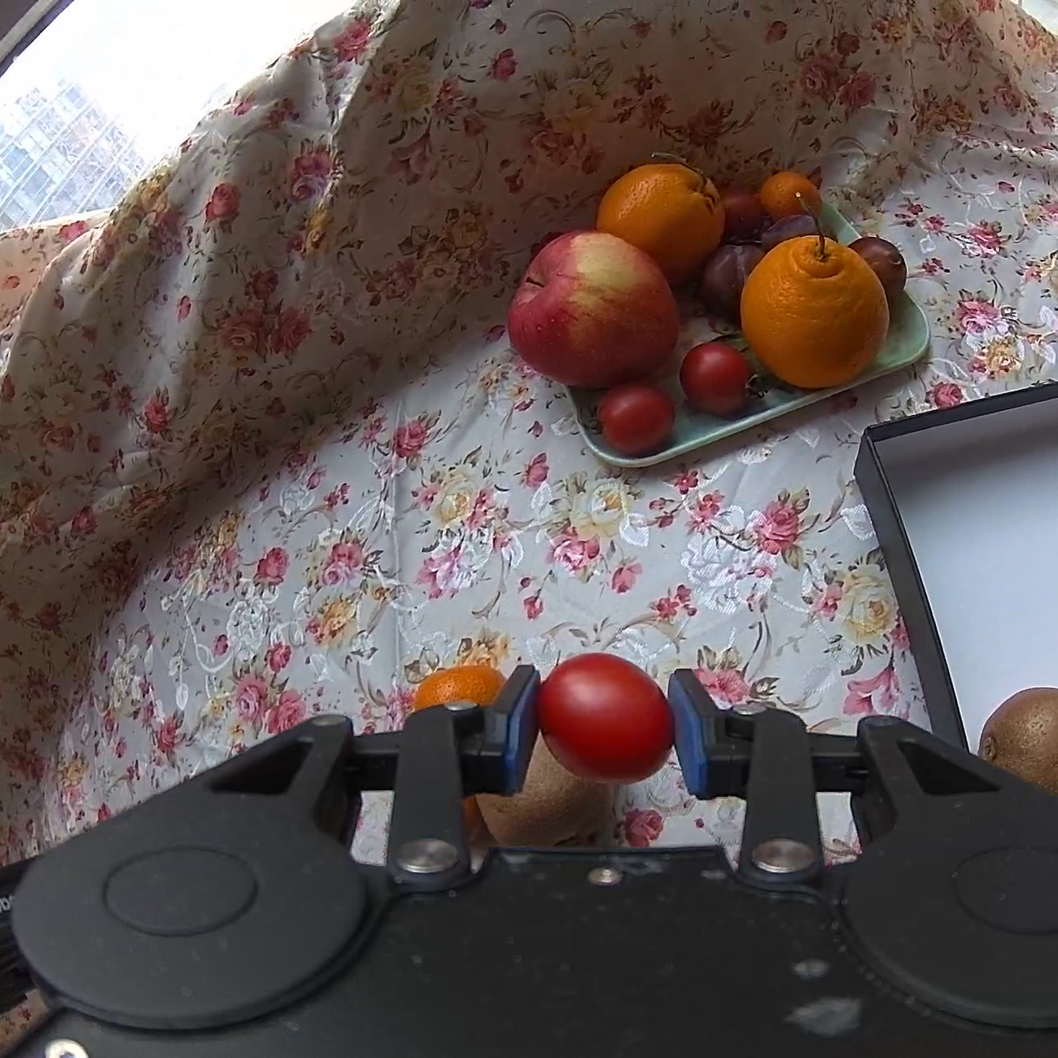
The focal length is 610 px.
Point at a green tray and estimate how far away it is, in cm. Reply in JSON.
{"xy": [910, 336], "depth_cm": 26.6}
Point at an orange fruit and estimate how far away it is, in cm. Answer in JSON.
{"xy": [815, 313], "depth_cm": 22.4}
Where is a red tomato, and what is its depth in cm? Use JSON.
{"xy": [602, 714], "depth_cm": 11.8}
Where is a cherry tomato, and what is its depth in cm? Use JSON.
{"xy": [715, 373], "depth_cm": 25.8}
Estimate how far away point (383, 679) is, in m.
0.267
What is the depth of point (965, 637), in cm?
21.3
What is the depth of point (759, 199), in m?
0.298
